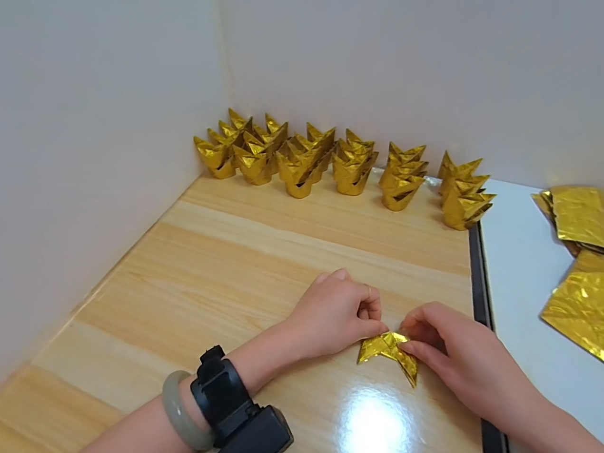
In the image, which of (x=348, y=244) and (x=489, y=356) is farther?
(x=348, y=244)

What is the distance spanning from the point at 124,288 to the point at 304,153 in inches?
12.93

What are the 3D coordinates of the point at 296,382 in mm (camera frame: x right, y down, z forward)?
(-5, 158, 273)

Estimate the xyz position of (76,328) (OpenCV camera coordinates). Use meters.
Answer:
(-0.260, 0.117, 0.311)

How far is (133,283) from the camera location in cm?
34.8

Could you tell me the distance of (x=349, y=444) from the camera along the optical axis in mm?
247

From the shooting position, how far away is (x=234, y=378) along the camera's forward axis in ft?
0.733

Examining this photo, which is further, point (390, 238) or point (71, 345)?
point (390, 238)

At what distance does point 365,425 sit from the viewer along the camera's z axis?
25.5 centimetres

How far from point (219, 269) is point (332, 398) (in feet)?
0.667

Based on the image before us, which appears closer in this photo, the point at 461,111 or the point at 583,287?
the point at 583,287

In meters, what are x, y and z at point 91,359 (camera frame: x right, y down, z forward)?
(-0.224, 0.142, 0.287)

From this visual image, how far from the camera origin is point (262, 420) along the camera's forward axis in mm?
220

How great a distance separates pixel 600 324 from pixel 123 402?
0.506 meters

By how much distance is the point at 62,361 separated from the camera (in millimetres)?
286

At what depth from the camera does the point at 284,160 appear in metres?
0.433

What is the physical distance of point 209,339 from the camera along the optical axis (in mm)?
300

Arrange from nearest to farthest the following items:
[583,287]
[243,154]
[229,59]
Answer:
[583,287]
[243,154]
[229,59]

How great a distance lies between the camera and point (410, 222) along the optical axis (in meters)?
0.422

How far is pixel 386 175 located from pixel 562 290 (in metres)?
0.254

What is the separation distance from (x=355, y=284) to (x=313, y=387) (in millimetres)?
111

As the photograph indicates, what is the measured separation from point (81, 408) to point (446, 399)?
13.85 inches

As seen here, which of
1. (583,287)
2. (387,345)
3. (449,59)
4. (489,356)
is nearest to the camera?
(489,356)
